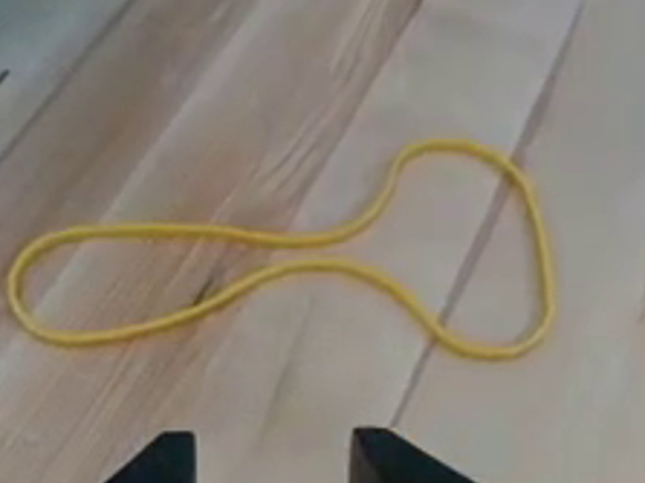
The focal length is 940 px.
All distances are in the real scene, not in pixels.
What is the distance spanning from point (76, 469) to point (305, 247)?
0.082 meters

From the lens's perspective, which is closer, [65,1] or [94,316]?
[94,316]

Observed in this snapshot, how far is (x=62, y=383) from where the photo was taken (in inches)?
8.27

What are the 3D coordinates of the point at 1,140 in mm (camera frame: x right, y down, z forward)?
(-88, -28, 248)

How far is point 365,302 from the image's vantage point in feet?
0.771

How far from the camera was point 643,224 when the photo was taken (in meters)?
0.262

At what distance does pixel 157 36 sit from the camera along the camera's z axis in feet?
0.915

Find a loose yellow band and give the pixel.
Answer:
(279, 273)

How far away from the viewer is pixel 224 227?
0.790ft

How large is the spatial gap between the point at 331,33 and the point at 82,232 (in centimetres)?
10.3

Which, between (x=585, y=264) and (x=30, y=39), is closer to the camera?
(x=585, y=264)

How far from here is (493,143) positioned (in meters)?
0.272

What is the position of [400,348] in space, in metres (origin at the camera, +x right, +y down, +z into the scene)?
(0.018, 0.026, 0.229)

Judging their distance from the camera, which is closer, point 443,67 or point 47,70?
point 47,70

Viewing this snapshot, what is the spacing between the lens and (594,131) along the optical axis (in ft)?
0.917

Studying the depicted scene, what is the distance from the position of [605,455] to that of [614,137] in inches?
3.90

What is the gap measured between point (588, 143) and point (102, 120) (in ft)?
0.446

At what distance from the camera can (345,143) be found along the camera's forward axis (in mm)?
264
